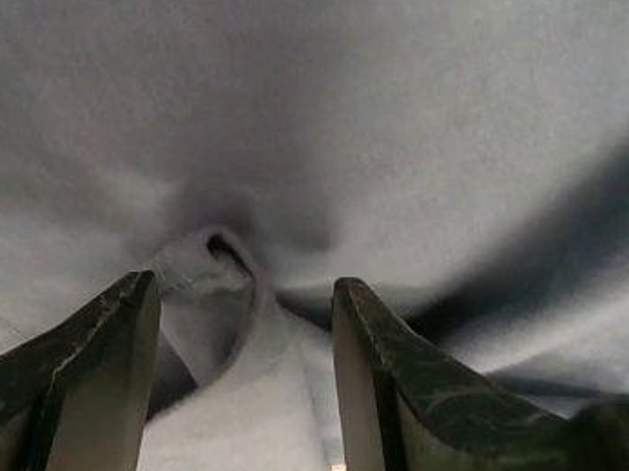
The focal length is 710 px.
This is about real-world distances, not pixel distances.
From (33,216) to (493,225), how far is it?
101mm

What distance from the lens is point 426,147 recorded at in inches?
5.40

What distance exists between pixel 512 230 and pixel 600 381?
6.0 cm

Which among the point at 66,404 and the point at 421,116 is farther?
the point at 421,116

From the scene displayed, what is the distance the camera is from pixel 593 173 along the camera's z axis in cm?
14.6

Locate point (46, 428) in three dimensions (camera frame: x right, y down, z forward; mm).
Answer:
(-32, 23, 83)

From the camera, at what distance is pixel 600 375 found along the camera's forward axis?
0.195 meters

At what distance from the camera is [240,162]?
137 mm

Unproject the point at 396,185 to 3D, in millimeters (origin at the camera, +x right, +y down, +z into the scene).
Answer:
(16, -10, 147)

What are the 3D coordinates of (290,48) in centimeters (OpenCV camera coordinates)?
(-0.4, -3.0, 11.3)

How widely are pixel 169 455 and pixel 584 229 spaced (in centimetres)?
11.3

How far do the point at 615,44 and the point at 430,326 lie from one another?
0.103 meters

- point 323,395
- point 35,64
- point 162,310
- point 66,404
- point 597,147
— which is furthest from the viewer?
point 323,395

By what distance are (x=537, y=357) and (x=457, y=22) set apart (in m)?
0.100

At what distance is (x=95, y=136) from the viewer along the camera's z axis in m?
0.129

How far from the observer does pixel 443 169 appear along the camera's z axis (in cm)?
14.3

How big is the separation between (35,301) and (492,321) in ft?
0.381

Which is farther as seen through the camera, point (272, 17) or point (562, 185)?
point (562, 185)

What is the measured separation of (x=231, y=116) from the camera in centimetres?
12.6

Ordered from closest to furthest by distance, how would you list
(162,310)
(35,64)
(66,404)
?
(66,404), (35,64), (162,310)

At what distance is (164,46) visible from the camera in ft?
0.365

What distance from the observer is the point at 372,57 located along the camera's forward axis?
0.381 feet

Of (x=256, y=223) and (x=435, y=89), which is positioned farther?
(x=256, y=223)
